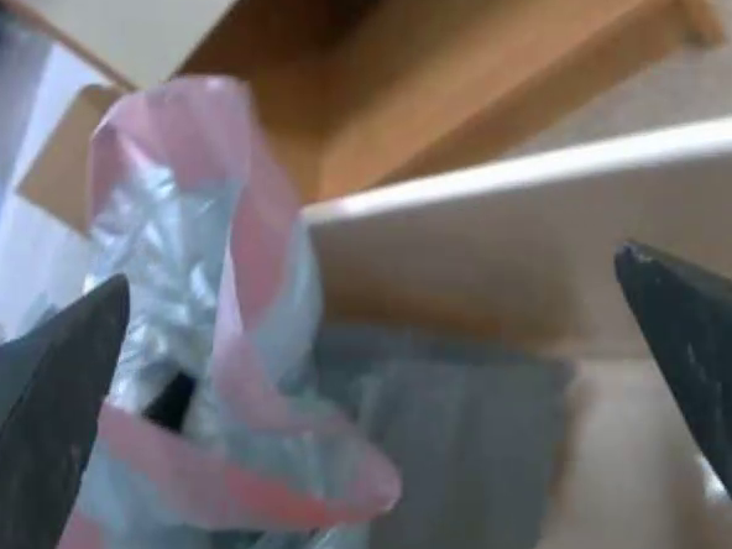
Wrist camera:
Kindly provide the distance between point (681, 93) and point (554, 93). Measure in inches. No need to be exact. Spell it out.
Four inches
Find the distance between point (554, 93) and the camera. Measure in inches. No need to be exact. Spell it out.
Twenty-one inches
Let me know the depth of point (450, 104). Measure in inches. No need to be exact. Spell it out.
Twenty-three inches
how far apart point (278, 115) and point (370, 14)
Measure in inches. No need to be exact. Spell it out.
Six inches
depth of point (681, 93)
Measure in inches. No need to be exact. Spell it out.
Nineteen inches
I want to know how far point (370, 14) is from the camera. Measure in inches. No need to be exact. Spell it out.
Twenty-eight inches
How far are point (22, 255) and point (414, 131) from each other? Measure in inches. No need to be exact. Spell it out.
Seventy inches
I'm trying to figure out how much farther back point (22, 255) is than point (278, 115). Any idea? Measure in inches. No need to be exact. Spell it out.
Fifty inches
